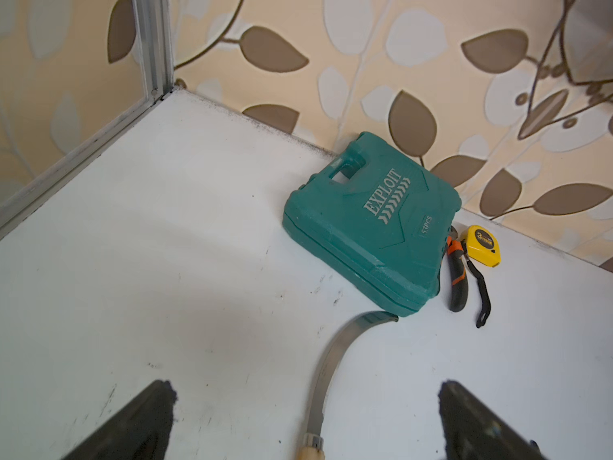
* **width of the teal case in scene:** 7 inches.
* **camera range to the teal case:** 13 inches.
